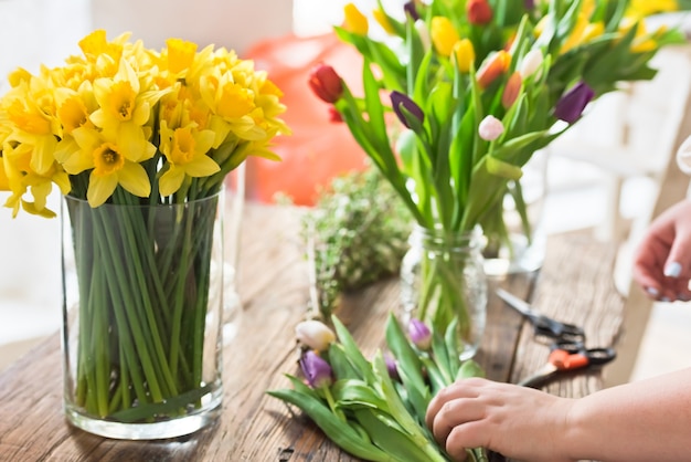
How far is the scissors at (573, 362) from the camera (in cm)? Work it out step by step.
Edge pixels: (518, 383), (614, 350)
Actual span across the line of sight ≈ 12.4 cm
Apparent span = √((614 - 518)² + (383 - 350)²) = 102 px
Focal length ≈ 920 px
Depth = focal length × actual span / apparent span = 920 × 12.4 / 102 = 111.8 cm
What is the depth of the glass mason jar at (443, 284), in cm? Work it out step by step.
Edge pixels: (463, 234), (463, 360)
Actual span across the line of sight ≈ 15.7 cm
Apparent span = 360 - 234 = 126 px
Depth = focal length × actual span / apparent span = 920 × 15.7 / 126 = 114.6 cm
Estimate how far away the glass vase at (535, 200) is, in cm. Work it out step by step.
Edge pixels: (545, 148), (502, 277)
Actual span across the line of sight ≈ 21.4 cm
Apparent span = √((545 - 502)² + (277 - 148)²) = 136 px
Depth = focal length × actual span / apparent span = 920 × 21.4 / 136 = 144.8 cm
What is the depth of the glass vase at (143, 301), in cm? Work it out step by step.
Edge pixels: (141, 205), (141, 439)
Actual span across the line of sight ≈ 21.9 cm
Apparent span = 439 - 205 = 234 px
Depth = focal length × actual span / apparent span = 920 × 21.9 / 234 = 86.1 cm
